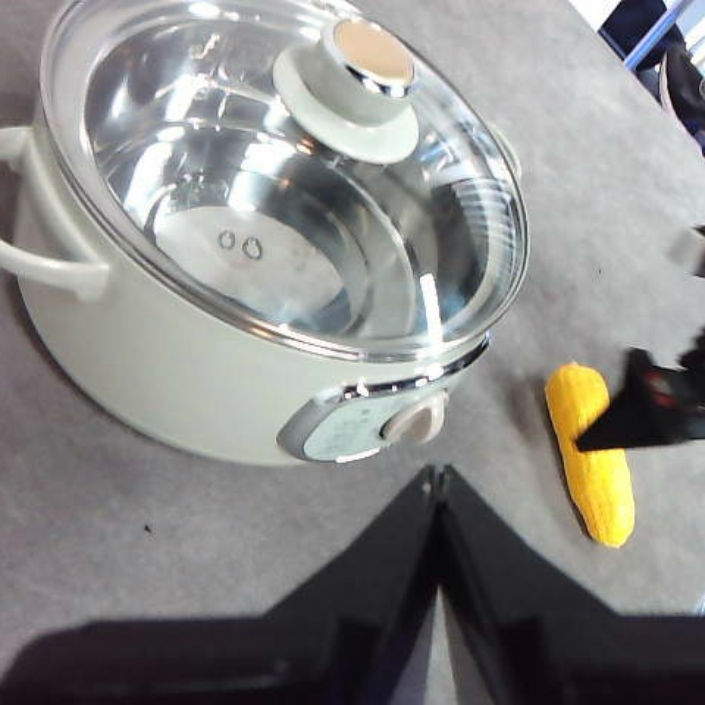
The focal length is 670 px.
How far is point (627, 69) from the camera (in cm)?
92.8
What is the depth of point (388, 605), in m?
0.080
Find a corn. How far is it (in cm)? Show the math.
Location: (591, 473)
Edge pixels: (569, 363), (615, 546)
Apparent size = √((615 − 569)² + (546 − 363)²) = 189 px
True size ≈ 13.5 cm
Depth = focal length × true size / apparent size = 670 × 13.5 / 189 = 47.9 cm
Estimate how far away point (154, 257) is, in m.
0.250
